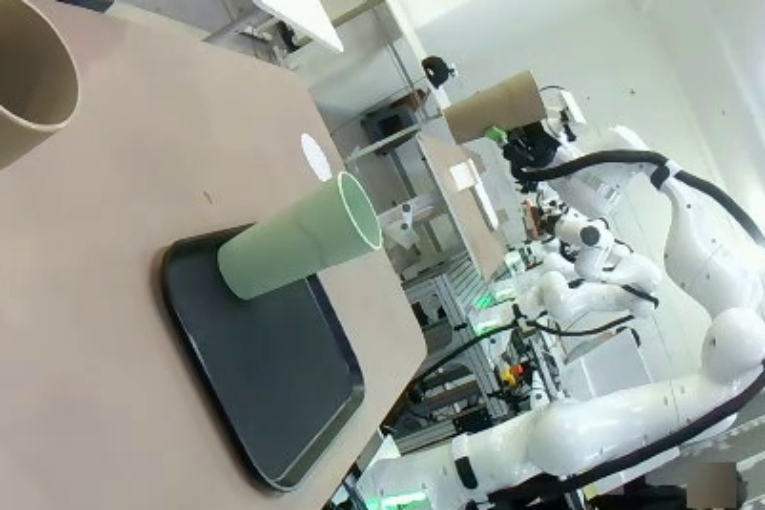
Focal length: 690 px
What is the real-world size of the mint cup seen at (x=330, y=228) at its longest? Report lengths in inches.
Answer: about 6.7 in
